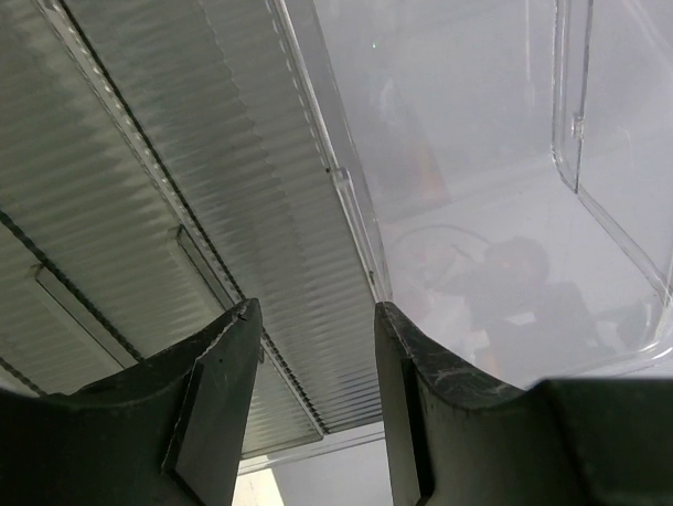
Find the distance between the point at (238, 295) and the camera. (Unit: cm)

16.3

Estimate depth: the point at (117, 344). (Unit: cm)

17.1

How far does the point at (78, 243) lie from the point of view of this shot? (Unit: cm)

14.5

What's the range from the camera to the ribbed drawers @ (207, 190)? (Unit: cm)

13.9

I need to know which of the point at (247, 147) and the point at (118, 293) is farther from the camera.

point at (118, 293)

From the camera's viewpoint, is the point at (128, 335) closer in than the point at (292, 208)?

No.

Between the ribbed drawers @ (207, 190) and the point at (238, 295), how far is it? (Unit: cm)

4.4

